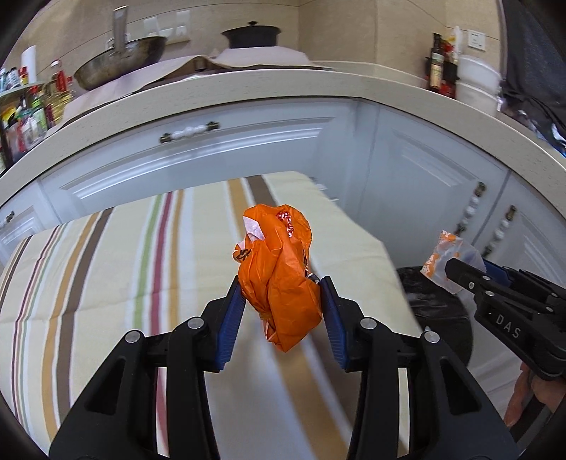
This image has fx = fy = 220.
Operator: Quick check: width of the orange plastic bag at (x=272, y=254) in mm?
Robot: 35 millimeters
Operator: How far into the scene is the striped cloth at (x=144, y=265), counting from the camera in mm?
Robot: 216 millimeters
